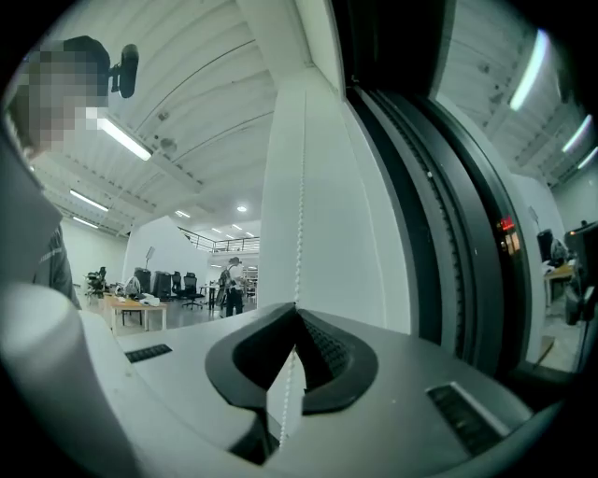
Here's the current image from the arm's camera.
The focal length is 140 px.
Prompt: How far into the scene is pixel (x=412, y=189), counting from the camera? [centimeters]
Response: 17.7

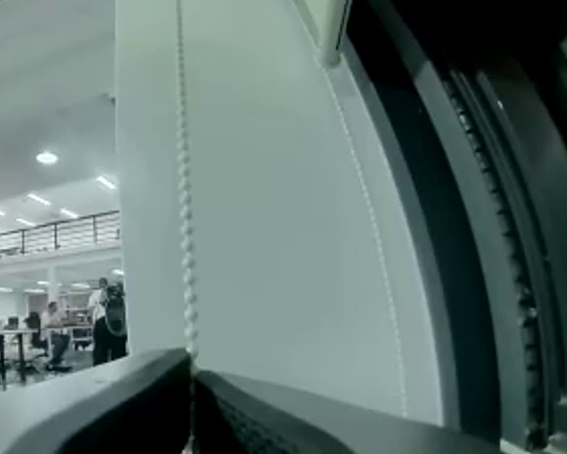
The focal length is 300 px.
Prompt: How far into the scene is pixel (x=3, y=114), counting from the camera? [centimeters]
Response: 141.9

